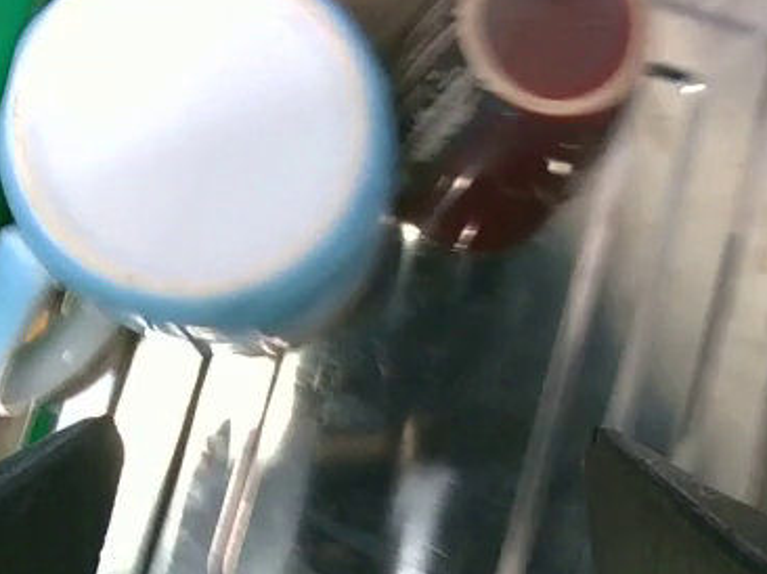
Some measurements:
(1) To reach the mug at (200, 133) starting at the brown cup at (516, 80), which would be the wrong way to move in the image, right or left?
Solution: right
(2) Setting something down next to the brown cup but not between the mug and the brown cup, which side of the brown cup should it go, left or right?
Solution: right
